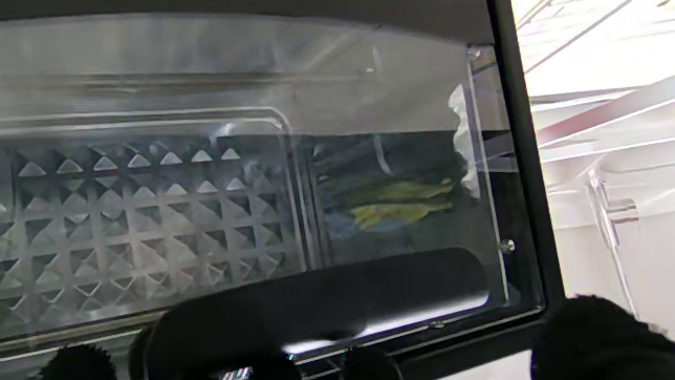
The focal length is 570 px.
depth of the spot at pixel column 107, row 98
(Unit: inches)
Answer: 7.4 in
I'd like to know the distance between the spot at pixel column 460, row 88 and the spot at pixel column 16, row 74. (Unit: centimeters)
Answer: 17.7 cm
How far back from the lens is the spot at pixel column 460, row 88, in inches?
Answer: 10.3 in
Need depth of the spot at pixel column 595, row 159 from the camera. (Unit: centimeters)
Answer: 74.9 cm
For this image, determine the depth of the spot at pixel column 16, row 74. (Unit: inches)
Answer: 6.9 in
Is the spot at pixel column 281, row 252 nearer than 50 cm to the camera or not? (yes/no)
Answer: yes
